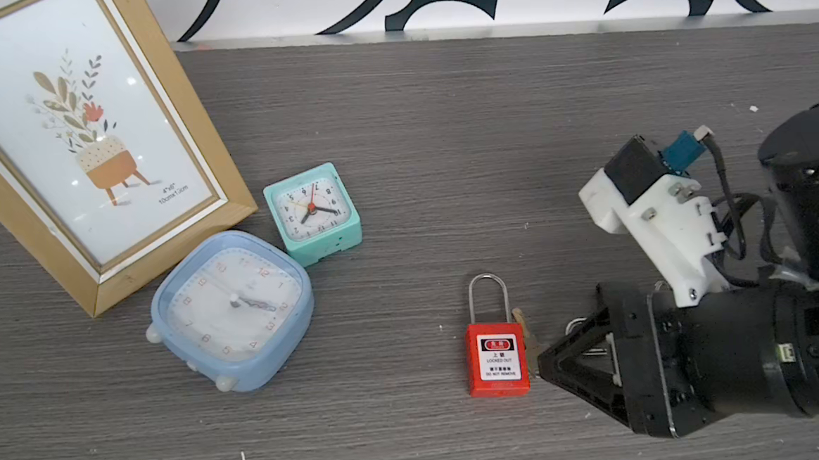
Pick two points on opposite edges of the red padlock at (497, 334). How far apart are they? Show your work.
Actual span ≈ 4.0 cm
Edges: (466, 336), (522, 333)
Span in the image = √((522 - 466)² + (336 - 333)²) = 56 px
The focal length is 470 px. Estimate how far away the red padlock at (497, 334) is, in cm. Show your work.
Depth = focal length × actual span / span in the image = 470 × 4.0 / 56 = 33.6 cm
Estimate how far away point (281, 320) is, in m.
0.316
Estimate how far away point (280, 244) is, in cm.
38.2
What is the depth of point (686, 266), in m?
0.247
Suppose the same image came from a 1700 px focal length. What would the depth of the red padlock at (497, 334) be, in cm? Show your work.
Depth = focal length × actual span / span in the image = 1700 × 4.0 / 56 = 121.4 cm
